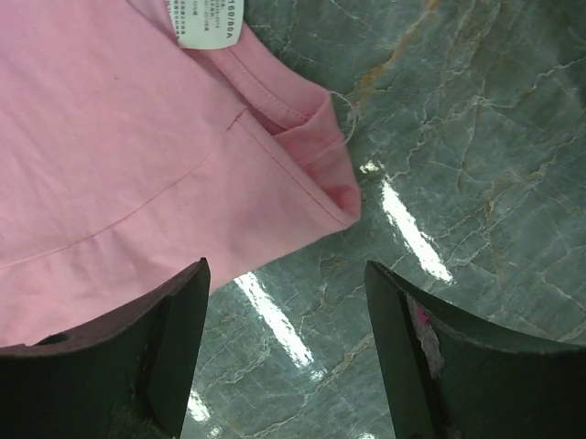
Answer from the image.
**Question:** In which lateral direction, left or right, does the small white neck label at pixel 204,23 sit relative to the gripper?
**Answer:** Left.

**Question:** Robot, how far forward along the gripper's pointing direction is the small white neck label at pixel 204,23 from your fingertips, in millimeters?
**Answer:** 105 mm.

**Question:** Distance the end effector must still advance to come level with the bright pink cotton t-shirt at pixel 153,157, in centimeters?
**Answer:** 7 cm.

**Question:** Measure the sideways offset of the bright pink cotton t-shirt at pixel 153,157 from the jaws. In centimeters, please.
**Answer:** Left by 7 cm.

